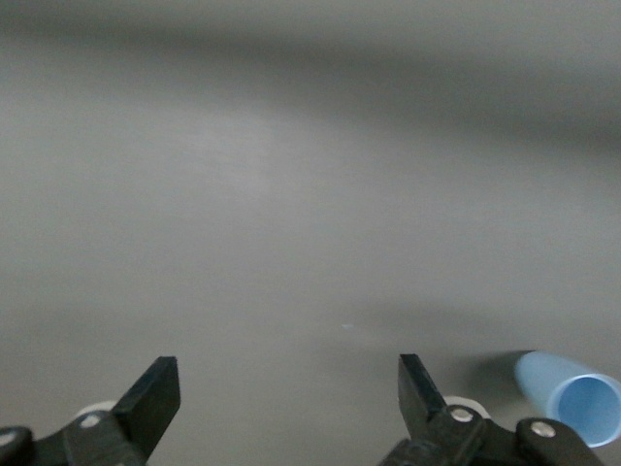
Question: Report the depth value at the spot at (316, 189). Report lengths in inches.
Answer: 19.7 inches

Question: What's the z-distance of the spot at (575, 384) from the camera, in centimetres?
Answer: 45.3 centimetres

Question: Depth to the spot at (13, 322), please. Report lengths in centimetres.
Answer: 53.9 centimetres

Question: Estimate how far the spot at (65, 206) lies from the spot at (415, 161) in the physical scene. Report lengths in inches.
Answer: 19.2 inches

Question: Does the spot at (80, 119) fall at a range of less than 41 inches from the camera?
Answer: Yes

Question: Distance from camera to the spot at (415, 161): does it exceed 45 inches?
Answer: No

